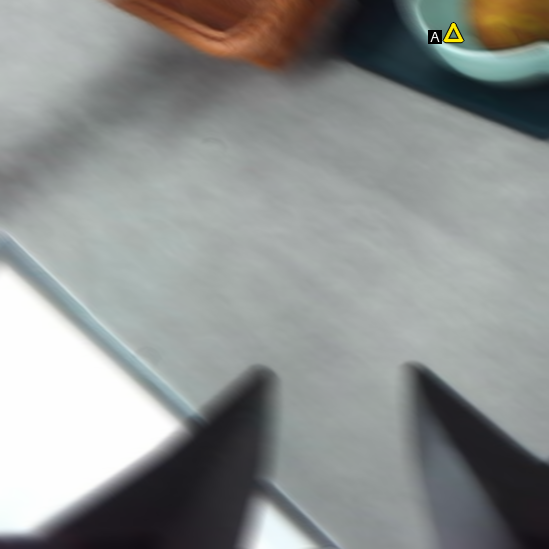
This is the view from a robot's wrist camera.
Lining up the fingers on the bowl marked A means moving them 7.1 cm right and 7.3 cm up.
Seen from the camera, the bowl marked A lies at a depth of 34.8 cm.
